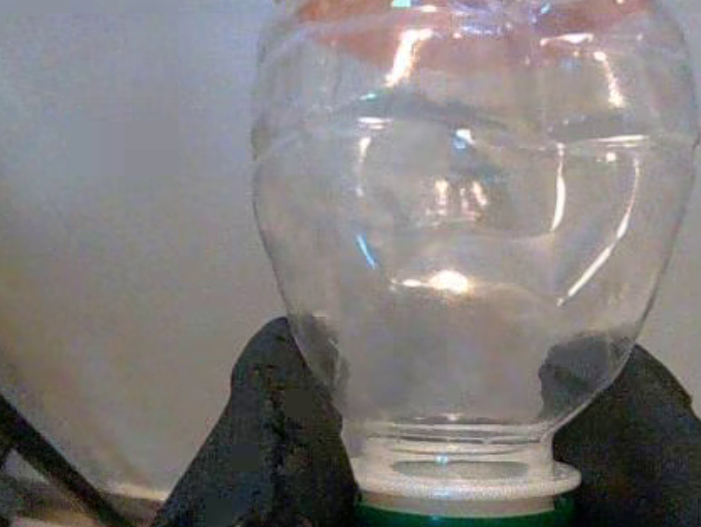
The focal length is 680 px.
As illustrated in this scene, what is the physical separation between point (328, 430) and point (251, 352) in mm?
16

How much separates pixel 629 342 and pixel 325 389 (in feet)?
0.115

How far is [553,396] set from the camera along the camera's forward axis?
0.071 metres

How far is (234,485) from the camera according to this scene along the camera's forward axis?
2.41 inches

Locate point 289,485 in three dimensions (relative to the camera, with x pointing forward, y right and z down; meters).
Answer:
(0.062, -0.005, 0.020)

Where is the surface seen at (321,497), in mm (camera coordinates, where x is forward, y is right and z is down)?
(64, -3, 22)

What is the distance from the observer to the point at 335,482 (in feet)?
0.220

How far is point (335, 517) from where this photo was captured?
0.213 feet

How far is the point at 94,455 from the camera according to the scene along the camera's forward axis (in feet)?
2.417

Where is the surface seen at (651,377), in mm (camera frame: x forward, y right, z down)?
(74, 34, 13)

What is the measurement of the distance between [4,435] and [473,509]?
0.630 meters

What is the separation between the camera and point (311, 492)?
6.3cm

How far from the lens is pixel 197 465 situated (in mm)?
65

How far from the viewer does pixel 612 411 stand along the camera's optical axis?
0.071 m

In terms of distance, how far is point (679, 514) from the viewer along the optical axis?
0.191 ft
